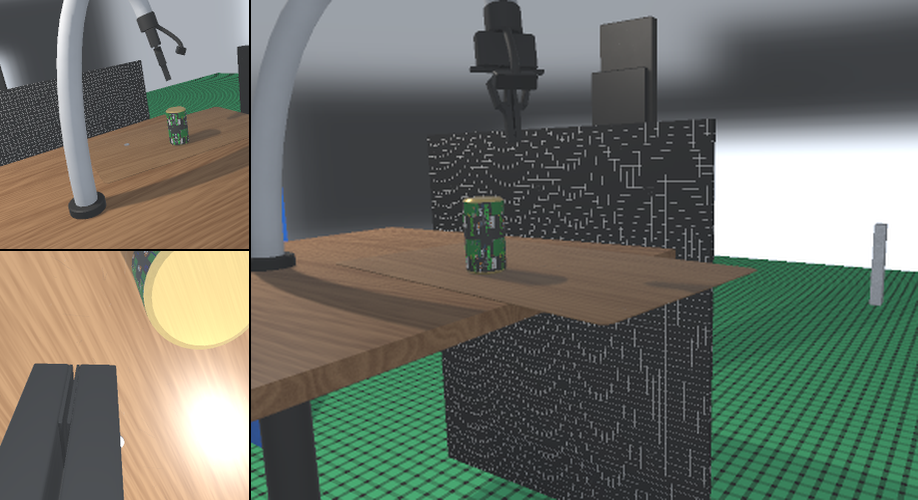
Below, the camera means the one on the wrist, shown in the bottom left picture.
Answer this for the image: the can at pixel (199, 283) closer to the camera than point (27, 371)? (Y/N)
Y.

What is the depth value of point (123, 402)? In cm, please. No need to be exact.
Around 34 centimeters.

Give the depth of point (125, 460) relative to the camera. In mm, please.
Around 374 millimeters.

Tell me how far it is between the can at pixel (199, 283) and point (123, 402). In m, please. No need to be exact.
Around 0.19 meters.

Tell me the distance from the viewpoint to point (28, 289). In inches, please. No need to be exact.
Around 11 inches.

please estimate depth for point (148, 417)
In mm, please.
Around 350 millimeters.

